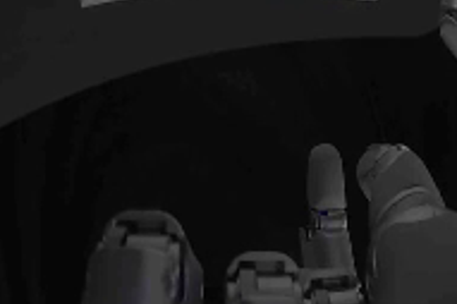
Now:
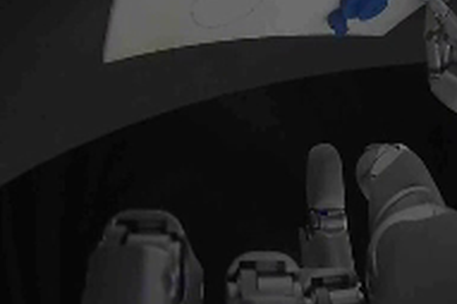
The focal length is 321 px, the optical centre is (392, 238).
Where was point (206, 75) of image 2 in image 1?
[190, 29]
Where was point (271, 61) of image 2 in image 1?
[258, 18]
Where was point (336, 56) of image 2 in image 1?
[325, 19]
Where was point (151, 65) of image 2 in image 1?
[132, 14]
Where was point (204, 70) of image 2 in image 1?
[187, 23]
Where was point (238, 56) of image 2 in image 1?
[222, 10]
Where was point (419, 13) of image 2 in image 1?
out of view
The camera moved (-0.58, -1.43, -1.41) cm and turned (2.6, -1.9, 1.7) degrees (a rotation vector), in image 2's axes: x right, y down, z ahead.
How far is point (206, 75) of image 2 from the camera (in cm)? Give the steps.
Same point in image 1: (190, 29)
Lens distortion: too large to triangulate
Depth by eye ≈ 29.5 cm
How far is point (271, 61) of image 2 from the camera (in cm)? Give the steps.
Same point in image 1: (258, 18)
Lens distortion: too large to triangulate
Depth by eye ≈ 36.0 cm
